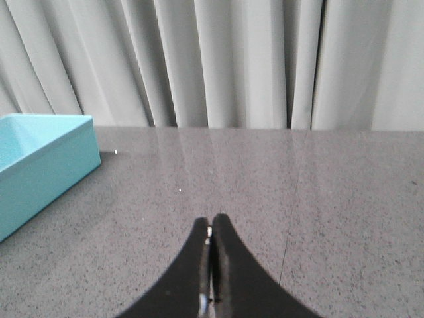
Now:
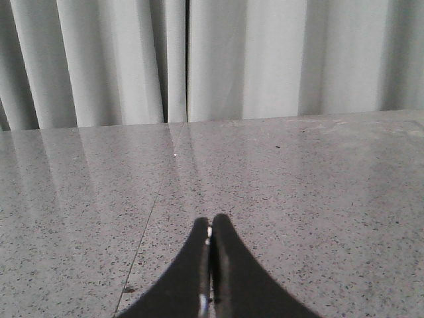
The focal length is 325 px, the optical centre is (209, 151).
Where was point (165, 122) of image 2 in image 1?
[288, 127]
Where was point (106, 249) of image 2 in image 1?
hidden
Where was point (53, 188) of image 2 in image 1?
[197, 205]
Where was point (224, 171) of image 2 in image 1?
[351, 211]
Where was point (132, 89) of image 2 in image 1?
[259, 94]
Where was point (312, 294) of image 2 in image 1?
out of view
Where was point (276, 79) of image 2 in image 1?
[419, 90]
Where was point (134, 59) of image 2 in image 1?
[264, 67]
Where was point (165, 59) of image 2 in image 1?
[294, 66]
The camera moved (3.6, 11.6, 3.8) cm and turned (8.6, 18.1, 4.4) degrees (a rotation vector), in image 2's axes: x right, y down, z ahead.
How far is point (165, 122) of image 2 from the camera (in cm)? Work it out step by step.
Match in image 1: (288, 127)
Lens distortion: small
Corrected for the turn = (288, 127) rotated by (-8.6, -18.1, -4.4) degrees = (184, 174)
Shift in y = 174 − 122 = 52 px
Pixels from centre = 174 − 151 = 23 px
Depth = (focal length × move down − pixels from centre × move ahead) / shift = (325 × 11.6 − 23 × 3.8) / 52 = (3770 − 87.4) / 52 = 3682.6 / 52 = 70.8 cm
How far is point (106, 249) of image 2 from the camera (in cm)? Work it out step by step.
Match in image 1: hidden, so can't triangulate
Estimated depth ≈ 29.1 cm
